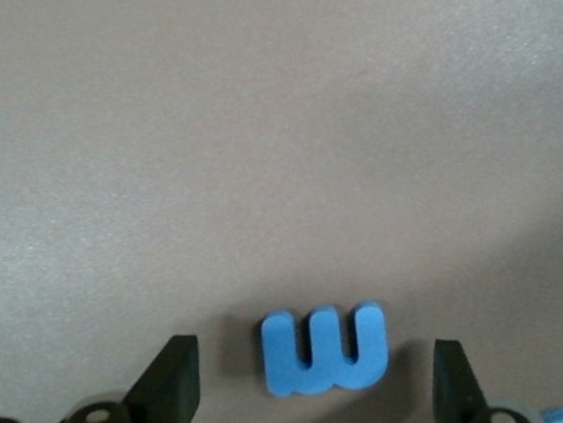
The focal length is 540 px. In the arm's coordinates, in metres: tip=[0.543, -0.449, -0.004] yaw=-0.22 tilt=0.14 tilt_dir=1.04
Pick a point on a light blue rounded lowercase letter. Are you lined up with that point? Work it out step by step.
Light blue rounded lowercase letter: at (324, 352)
Where the gripper would land: (315, 376)
Error right in the image: about 0.003 m
Error up in the image: about 0.009 m
Image right, in the arm's axes = (cos(yaw), sin(yaw)) = (cos(-0.22), sin(-0.22)) = (0.976, -0.218)
Image up, in the arm's axes = (-sin(yaw), cos(yaw)) = (0.218, 0.976)
Move = error right * image right + error up * image up = 0.003 * (0.976, -0.218) + 0.009 * (0.218, 0.976) = (0.005, 0.008) m
Goal = tip + move = (0.543, -0.449) + (0.005, 0.008) = (0.548, -0.441) m
Distance to move = sqrt(0.005^2 + 0.008^2) = 0.009 m
Lined up (within 0.02 m)? 0.009 < 0.02, so yes
